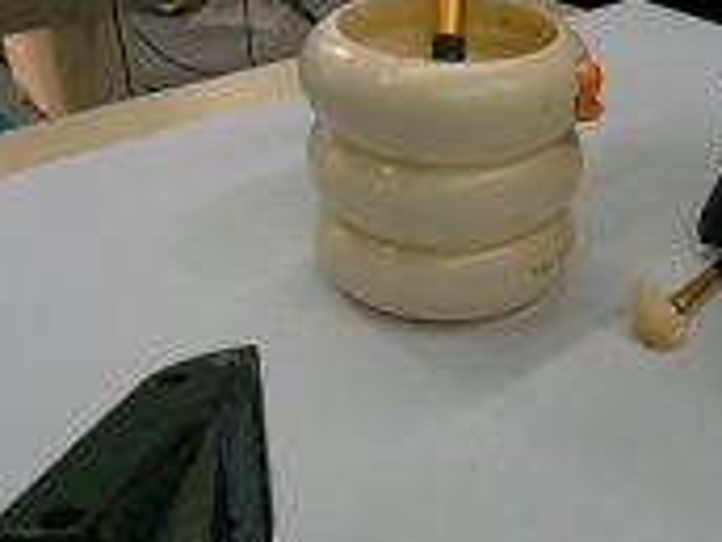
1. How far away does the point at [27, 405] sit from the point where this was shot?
31.6 centimetres
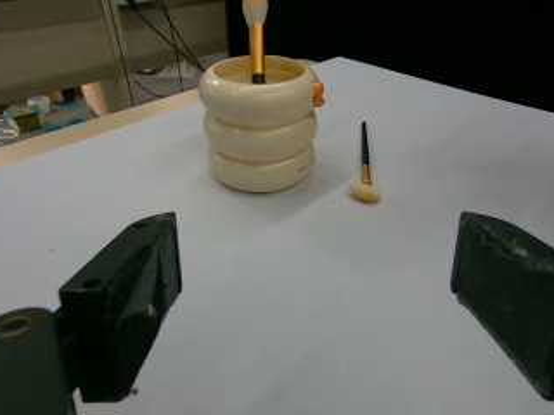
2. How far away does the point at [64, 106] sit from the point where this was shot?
219.1 centimetres
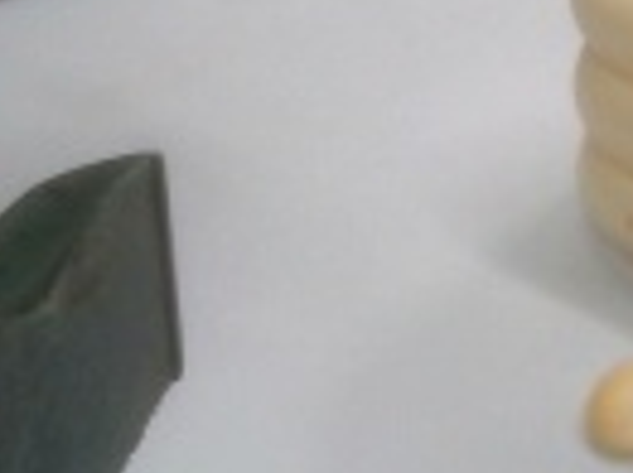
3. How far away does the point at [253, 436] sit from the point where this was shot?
29.6 centimetres
